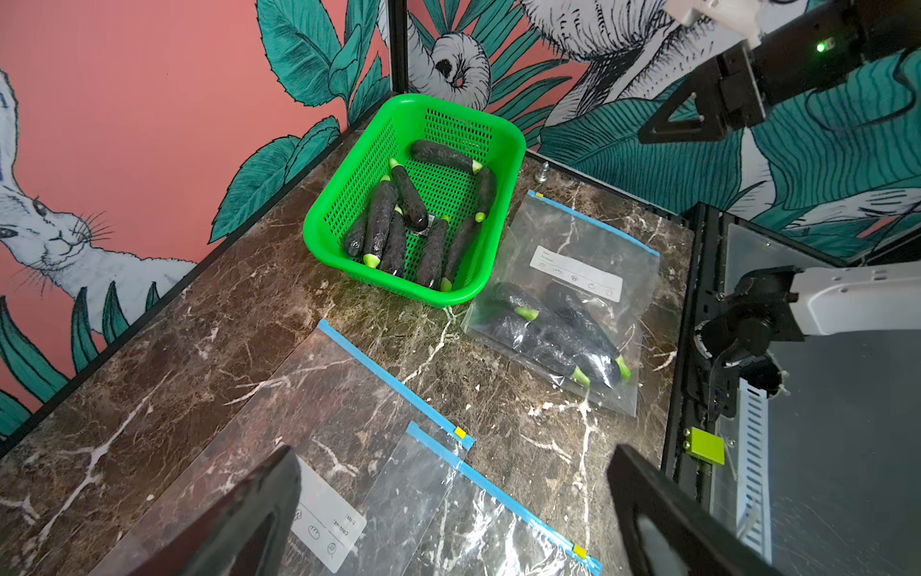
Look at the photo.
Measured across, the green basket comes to 26.5 cm.
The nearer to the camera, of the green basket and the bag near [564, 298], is the bag.
